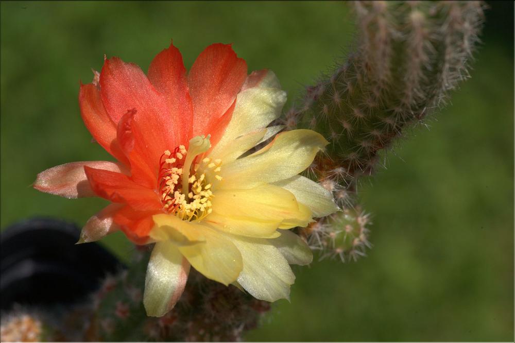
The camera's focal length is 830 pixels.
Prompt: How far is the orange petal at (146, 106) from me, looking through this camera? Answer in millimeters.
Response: 168 millimeters

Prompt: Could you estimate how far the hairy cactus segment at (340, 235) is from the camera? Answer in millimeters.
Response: 199 millimeters

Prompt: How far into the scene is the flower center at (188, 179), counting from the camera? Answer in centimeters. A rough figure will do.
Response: 18 centimeters

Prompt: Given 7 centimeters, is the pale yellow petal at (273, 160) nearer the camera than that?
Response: no

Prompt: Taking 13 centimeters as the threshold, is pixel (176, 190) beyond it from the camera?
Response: yes

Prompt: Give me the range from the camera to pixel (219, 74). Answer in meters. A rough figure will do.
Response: 0.17 meters

